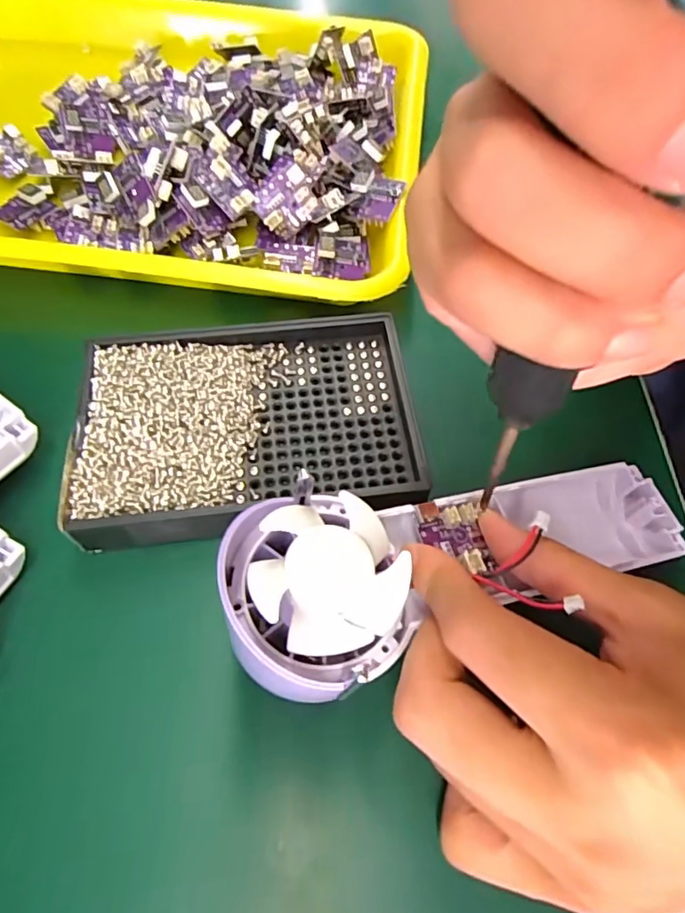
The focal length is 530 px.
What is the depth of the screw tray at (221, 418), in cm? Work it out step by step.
Edge pixels: (64, 460), (415, 418)
Actual span ~ 14.7 cm
Apparent span = sqrt((415 - 64)**2 + (460 - 418)**2) = 354 px
Depth = focal length * actual span / apparent span = 530 * 14.7 / 354 = 22.0 cm
